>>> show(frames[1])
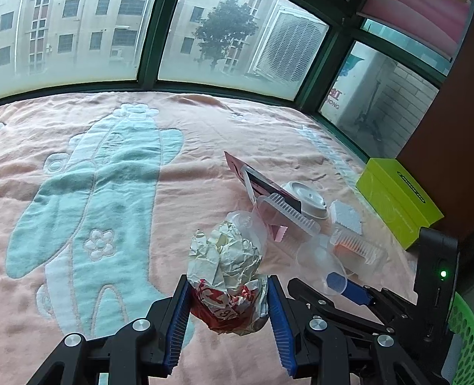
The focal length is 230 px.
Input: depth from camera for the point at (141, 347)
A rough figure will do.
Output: 6 centimeters
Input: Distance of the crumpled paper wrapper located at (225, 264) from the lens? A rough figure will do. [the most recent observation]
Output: 11 centimeters
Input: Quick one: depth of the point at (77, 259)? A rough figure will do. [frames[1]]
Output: 19 centimeters
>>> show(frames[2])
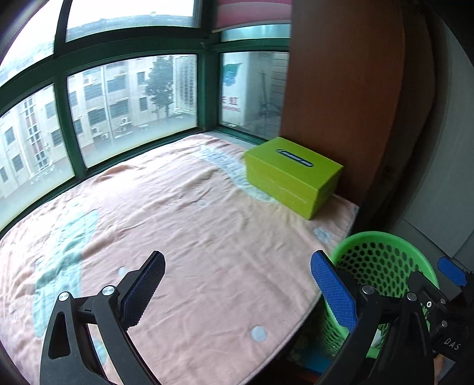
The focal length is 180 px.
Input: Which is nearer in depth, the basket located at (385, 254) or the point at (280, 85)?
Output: the basket located at (385, 254)
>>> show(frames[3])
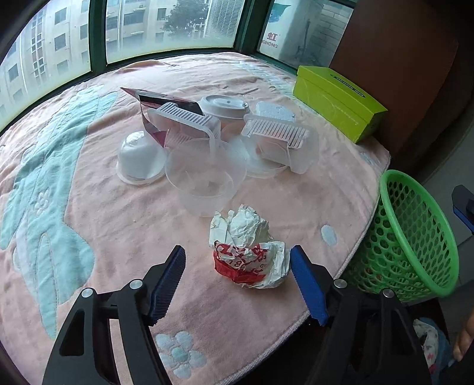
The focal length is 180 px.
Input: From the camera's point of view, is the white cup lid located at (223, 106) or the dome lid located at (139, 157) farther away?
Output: the white cup lid
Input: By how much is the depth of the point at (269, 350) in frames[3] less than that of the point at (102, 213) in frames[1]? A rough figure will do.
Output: 13 centimeters
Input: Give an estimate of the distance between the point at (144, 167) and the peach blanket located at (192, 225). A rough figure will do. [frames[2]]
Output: 33 centimeters
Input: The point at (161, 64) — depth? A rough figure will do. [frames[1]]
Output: 57 centimeters
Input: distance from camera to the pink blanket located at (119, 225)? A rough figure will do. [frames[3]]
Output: 14 centimeters
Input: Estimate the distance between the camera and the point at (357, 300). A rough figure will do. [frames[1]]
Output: 20 centimeters
